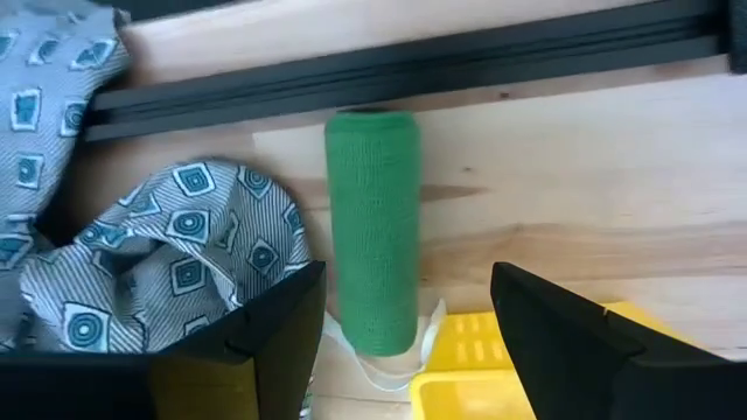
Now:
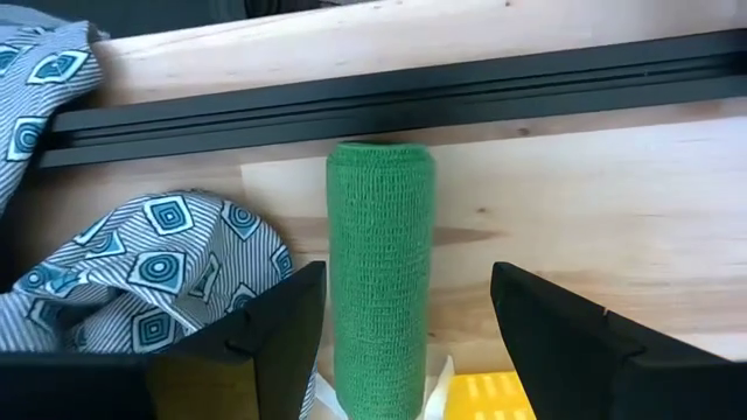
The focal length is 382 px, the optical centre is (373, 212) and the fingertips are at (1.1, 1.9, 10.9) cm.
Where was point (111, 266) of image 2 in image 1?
[151, 222]
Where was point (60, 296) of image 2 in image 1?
[113, 247]
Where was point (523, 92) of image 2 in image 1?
[508, 60]
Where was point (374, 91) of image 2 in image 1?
[366, 65]
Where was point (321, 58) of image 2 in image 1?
[319, 35]
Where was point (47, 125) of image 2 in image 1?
[89, 105]
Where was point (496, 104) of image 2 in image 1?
[481, 72]
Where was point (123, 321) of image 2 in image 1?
[163, 267]
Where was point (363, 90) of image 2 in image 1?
[355, 65]
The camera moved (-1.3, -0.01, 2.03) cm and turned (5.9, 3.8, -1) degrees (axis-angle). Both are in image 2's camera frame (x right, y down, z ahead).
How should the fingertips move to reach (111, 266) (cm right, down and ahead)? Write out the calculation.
Match in image 1: (151, 222)
Lens distortion: small
With the camera's turn undone = (151, 222) rotated by (-5.9, -3.8, 1) degrees = (113, 259)
Disparity in y = 259 − 266 = -7 px, too small to triangulate
Depth by eye ≈ 12.5 cm
Right of the camera = (x − centre x) × depth ÷ focal length = (111 − 373) × 12.5 ÷ 382 = -8.6 cm
Down from the camera = (y − centre y) × depth ÷ focal length = (266 − 212) × 12.5 ÷ 382 = 1.8 cm
Offset = (right, down, depth) − fingertips = (-8.6, 1.8, 12.5) − (1.1, 1.9, 10.9) = (-9.7, -0.1, 1.6) cm
Would the fingertips close on that exact spot? no
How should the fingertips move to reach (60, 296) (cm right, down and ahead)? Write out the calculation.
Match in image 1: (113, 247)
Lens distortion: small, but the shift is too small to rely on once the turn is undone
Depth by eye ≈ 12.7 cm
Right of the camera ≈ -10.6 cm
Down from the camera ≈ 2.8 cm
Offset = (right, down, depth) − fingertips = (-10.6, 2.8, 12.7) − (1.1, 1.9, 10.9) = (-11.7, 0.9, 1.8) cm
Would the fingertips close on that exact spot? no
